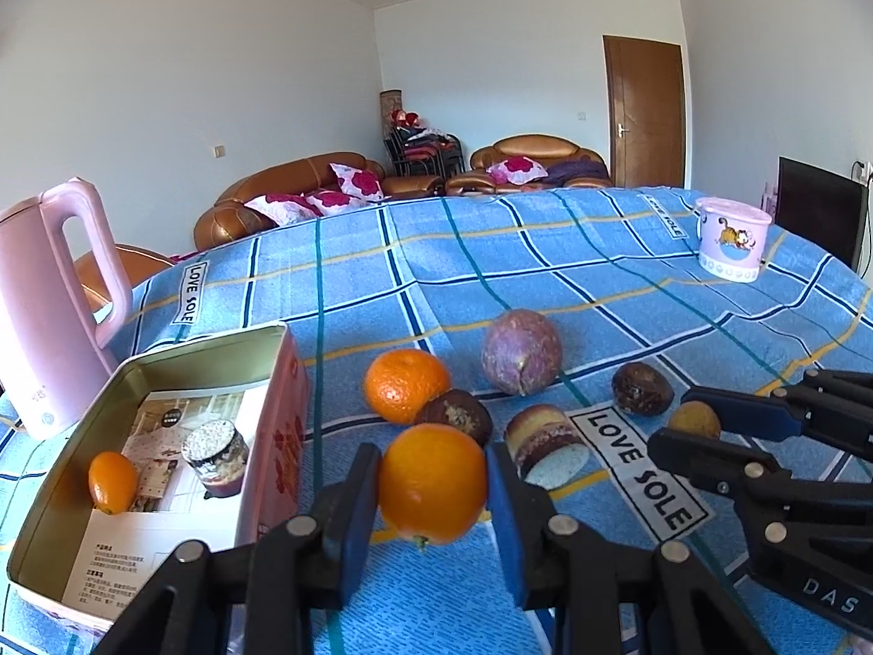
<question>To blur out the small orange fruit seen at (113, 466) for privacy, which half of the image should I blur, left or right?</question>
<answer>Left</answer>
<question>If y counts upward from the bottom of the image, does max(y of the pink cup seen at (733, 229), y of the purple round fruit seen at (523, 349)) equal the y of the pink cup seen at (733, 229)?</question>
<answer>Yes</answer>
<question>If an editor dragged the two together until they overlapped, respecting occlusion by depth, which of the purple round fruit seen at (523, 349) or the pink cup seen at (733, 229) would get covered?</question>
<answer>The pink cup</answer>
<question>With the camera held level facing south, which way from centre lies the pink cup seen at (733, 229), west or east?</question>
<answer>West</answer>
<question>In a coordinate system for this image where y increases upward, would the purple round fruit seen at (523, 349) get a lower y value than the small orange fruit seen at (113, 466)?</question>
<answer>No</answer>
<question>Sorting the pink cup seen at (733, 229) and the small orange fruit seen at (113, 466) by pixel row counted from the top, smallest first, which ends up first in the list: the small orange fruit seen at (113, 466) or the pink cup seen at (733, 229)?</question>
<answer>The pink cup</answer>
